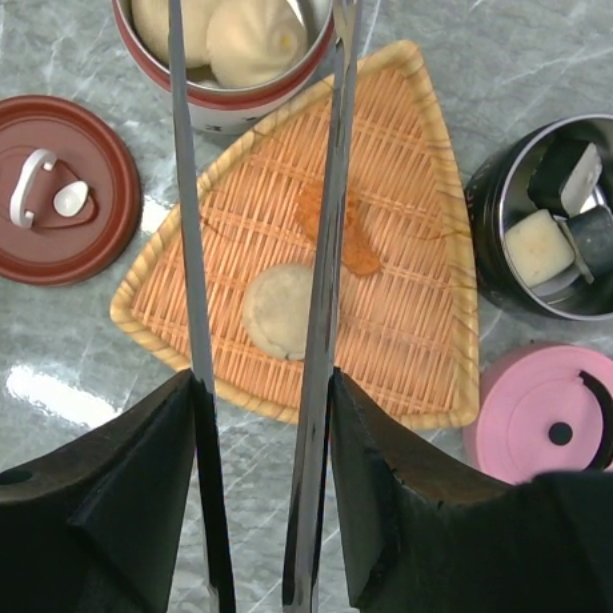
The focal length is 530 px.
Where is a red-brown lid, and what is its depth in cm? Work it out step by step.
Pixel: (28, 147)
Edge pixels: (41, 96), (41, 284)
Size in pixels = 284 - 96 = 188 px
Real size ≈ 11.2 cm
Depth = focal length · real size / size in pixels = 530 · 11.2 / 188 = 31.6 cm
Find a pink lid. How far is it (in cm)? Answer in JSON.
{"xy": [561, 409], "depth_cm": 35.5}
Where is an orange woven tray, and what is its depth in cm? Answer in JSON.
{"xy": [408, 327], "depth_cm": 34.2}
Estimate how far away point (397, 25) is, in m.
0.344
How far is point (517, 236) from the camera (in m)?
0.335
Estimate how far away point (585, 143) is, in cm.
31.2
